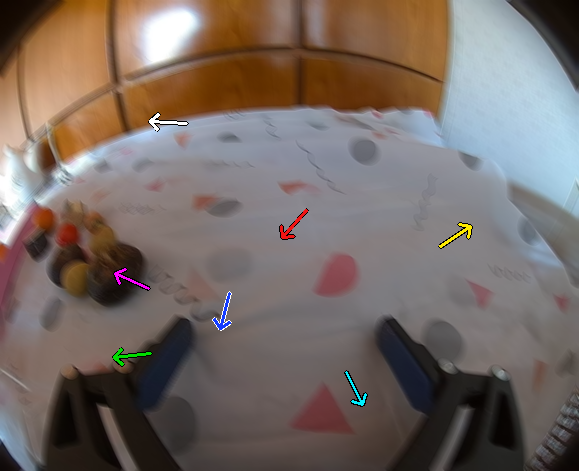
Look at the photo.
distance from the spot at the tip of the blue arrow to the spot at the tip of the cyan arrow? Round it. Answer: 0.08 metres.
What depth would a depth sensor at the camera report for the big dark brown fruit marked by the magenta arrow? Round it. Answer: 0.11 metres.
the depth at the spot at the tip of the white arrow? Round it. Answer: 0.35 metres.
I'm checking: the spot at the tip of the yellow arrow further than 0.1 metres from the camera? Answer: Yes.
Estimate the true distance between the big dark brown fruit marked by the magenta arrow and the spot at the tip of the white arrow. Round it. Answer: 0.42 metres.
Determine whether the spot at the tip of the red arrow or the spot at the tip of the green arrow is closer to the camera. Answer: The spot at the tip of the green arrow.
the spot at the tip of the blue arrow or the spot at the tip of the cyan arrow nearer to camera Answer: The spot at the tip of the cyan arrow.
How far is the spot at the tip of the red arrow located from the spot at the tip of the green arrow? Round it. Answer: 0.14 metres.
